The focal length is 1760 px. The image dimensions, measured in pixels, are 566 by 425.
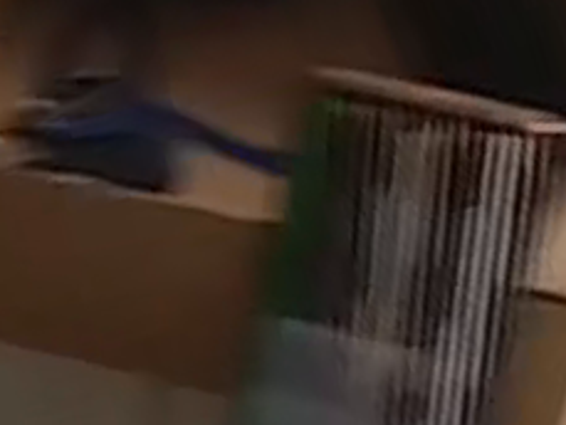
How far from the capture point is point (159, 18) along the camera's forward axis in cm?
73.4

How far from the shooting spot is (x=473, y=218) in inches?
20.88

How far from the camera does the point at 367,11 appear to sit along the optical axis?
753 millimetres

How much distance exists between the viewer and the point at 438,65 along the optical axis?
29.76 inches

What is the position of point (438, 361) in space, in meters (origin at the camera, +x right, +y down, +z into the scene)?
(0.047, 0.046, 0.556)

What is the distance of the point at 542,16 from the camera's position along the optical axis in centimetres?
74.8

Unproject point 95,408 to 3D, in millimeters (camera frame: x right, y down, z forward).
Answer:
(-64, 67, 605)

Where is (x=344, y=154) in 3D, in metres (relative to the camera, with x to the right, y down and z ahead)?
(0.018, -0.017, 0.533)

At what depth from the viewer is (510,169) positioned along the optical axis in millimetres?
521

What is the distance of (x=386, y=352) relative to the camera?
1.829 feet

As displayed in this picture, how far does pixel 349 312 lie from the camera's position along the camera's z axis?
1.820ft

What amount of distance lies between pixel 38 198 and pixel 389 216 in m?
0.12

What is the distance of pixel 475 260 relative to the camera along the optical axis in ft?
1.76
